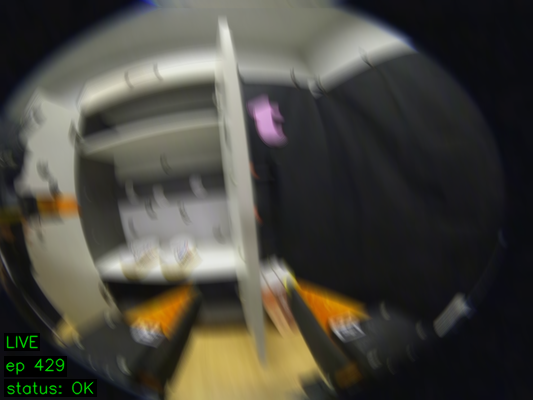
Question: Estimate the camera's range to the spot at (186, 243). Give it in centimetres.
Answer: 53.5

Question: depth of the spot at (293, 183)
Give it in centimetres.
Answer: 94.4

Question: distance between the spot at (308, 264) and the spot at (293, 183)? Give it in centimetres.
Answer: 53.5

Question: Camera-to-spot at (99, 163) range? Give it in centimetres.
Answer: 42.2

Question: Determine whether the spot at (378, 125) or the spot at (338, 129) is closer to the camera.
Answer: spot at (378, 125)

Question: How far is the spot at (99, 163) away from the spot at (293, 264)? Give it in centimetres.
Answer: 109.8

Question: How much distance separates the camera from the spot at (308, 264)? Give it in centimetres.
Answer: 95.4

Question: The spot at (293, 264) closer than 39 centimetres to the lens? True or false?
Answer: False.

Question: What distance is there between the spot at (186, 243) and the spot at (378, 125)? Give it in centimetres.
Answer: 110.5

